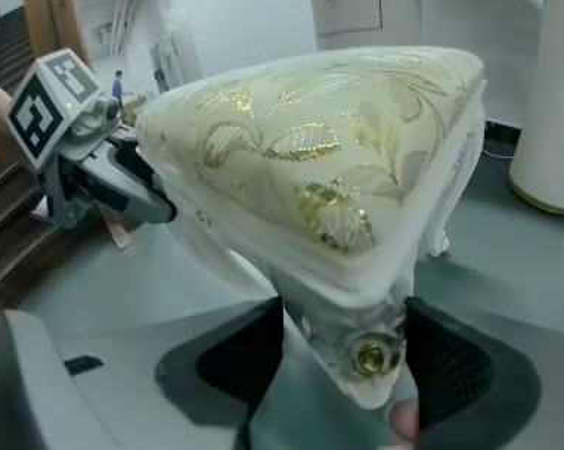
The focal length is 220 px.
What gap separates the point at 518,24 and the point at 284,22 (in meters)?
1.319

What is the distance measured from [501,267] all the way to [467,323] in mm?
503

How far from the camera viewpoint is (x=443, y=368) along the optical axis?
0.059m

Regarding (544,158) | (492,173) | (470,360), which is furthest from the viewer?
(492,173)

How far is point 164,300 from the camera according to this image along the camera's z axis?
1.612ft

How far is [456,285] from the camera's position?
0.360 meters

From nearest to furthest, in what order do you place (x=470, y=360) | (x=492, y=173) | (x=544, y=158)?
(x=470, y=360) < (x=544, y=158) < (x=492, y=173)

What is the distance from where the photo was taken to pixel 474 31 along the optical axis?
43.7 centimetres

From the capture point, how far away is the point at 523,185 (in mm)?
390

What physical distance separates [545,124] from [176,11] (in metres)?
1.715

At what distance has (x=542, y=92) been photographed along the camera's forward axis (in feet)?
0.771

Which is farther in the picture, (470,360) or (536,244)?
(536,244)

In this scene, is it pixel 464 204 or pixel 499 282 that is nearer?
pixel 499 282

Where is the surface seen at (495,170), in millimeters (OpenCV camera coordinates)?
(733, -171, 531)

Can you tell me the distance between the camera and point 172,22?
3.323ft

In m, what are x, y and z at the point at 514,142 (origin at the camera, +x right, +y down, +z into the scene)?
(0.987, -0.335, 0.580)

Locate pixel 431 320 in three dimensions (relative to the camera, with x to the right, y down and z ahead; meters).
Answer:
(0.049, 0.036, 0.064)

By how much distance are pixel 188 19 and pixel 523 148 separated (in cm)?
158.2

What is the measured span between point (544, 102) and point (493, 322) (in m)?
0.659

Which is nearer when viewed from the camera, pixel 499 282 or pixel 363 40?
pixel 499 282

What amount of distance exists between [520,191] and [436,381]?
728mm

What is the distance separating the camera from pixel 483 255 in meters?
0.375

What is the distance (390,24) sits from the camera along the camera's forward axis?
385 mm
